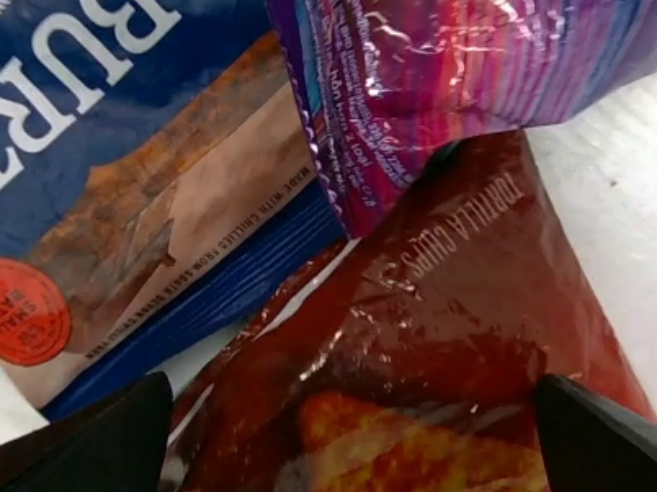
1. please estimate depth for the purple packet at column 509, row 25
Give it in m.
0.101 m from the camera.
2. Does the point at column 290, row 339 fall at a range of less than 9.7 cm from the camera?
No.
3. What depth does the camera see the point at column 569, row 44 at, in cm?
I'd say 10.3 cm.
